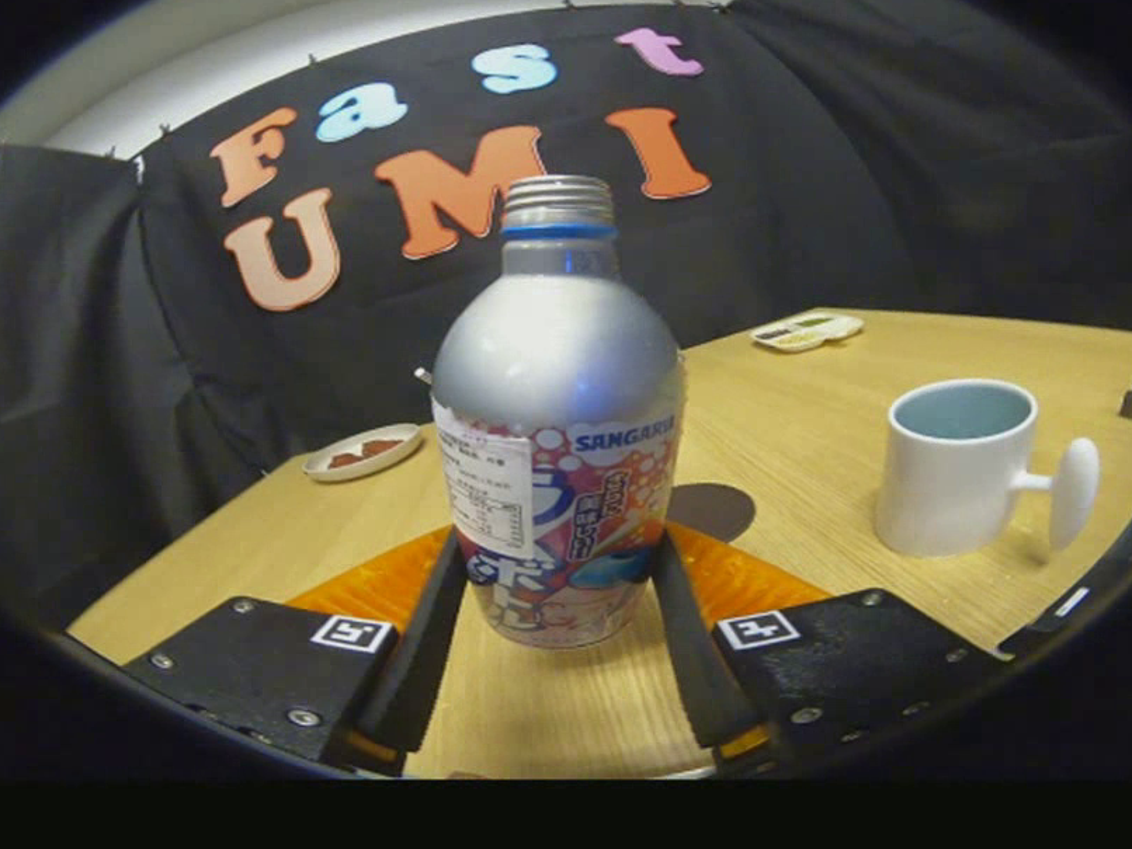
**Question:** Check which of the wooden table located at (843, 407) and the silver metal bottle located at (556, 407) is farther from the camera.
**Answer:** It would be the wooden table.

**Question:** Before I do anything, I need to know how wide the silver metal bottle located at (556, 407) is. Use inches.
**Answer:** About 2.3 in, judging by the image.

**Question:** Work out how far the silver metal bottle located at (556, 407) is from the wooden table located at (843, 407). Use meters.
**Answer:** Around 0.341 m.

